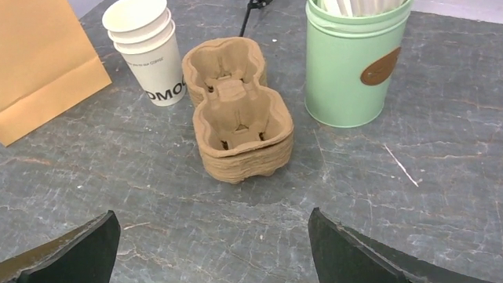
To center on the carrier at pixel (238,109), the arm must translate right.
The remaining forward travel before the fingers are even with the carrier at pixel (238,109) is 0.246m.
